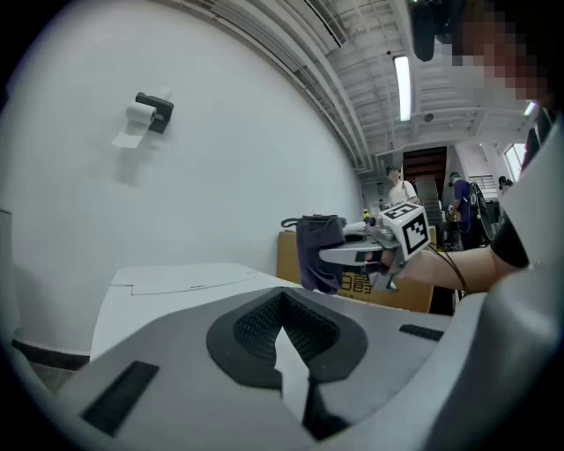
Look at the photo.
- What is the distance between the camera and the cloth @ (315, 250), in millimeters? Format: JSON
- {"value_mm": 213}
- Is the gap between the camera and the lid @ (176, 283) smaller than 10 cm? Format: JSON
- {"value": false}
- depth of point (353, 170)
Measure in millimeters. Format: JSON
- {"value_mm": 2868}
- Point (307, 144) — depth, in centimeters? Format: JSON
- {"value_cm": 123.6}
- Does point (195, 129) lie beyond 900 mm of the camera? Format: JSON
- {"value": false}
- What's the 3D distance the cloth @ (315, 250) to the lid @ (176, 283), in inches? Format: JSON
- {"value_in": 11.9}
